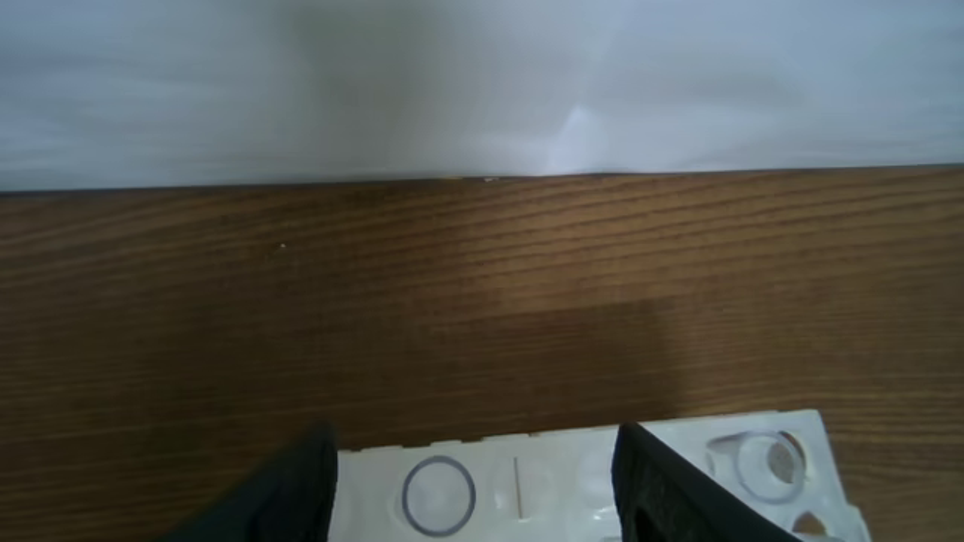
From the look of it, the test tube at (439, 493) is 14 centimetres from the camera.
Along its own axes, the gripper should go toward the test tube at (439, 493) by 1 centimetre left and 4 centimetres down.
